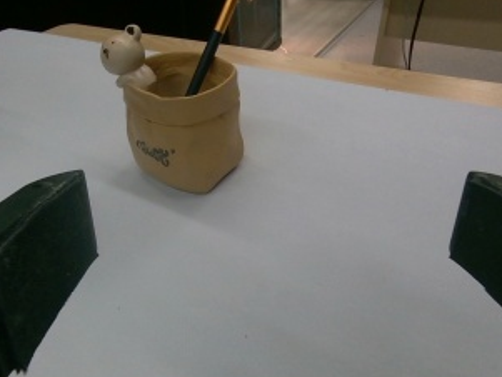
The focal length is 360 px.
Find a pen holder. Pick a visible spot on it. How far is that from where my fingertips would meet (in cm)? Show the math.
Where the fingertips would meet: pixel (280, 216), depth ~ 11.2 cm
Pen holder: pixel (185, 140), depth ~ 23.0 cm
Forward = object depth - fingertip depth = 23.0 - 11.2 = 11.8 cm
Right of the fingertips ~ -5.1 cm
Down from the fingertips ~ -4.1 cm
Total distance = sqrt(forward**2 + right**2 + down**2) = sqrt(11.8**2 + (-5.1)**2 + (-4.1)**2) = 13.5 cm
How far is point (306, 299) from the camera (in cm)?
19.4
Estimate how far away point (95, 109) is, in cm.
36.8
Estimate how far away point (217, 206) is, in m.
0.25
